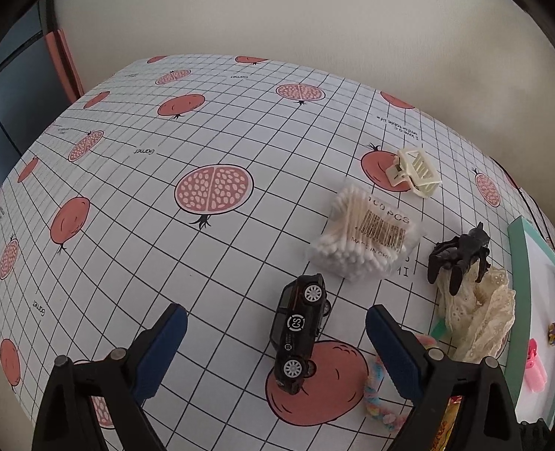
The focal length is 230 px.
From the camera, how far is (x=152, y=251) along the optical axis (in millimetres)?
164

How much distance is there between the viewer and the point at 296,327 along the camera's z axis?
0.376ft

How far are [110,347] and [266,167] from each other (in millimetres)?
209

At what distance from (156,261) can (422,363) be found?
18.0 centimetres

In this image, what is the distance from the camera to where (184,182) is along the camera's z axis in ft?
0.658

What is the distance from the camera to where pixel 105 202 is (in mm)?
187

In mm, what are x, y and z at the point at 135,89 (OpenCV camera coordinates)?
(-276, -276, 326)

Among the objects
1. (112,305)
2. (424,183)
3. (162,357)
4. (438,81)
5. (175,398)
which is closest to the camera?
(162,357)

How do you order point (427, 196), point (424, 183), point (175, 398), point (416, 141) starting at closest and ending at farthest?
point (175, 398)
point (424, 183)
point (427, 196)
point (416, 141)

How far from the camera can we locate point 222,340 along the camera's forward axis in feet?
0.442

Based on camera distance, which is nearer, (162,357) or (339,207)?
(162,357)

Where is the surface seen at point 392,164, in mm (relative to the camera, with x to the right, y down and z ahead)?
(129, -71, 228)

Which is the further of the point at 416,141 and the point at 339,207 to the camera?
the point at 416,141

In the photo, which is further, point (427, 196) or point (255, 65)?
point (255, 65)

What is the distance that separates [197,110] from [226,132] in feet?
0.246

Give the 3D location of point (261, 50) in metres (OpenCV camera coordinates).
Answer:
(-0.035, -0.414, 0.421)

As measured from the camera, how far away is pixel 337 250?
139mm

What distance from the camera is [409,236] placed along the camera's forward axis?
15.1 cm

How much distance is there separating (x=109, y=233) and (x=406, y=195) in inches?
11.47

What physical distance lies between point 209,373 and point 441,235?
0.772 feet

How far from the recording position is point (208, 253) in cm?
16.6

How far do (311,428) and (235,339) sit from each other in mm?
83

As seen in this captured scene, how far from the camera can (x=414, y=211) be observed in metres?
0.197
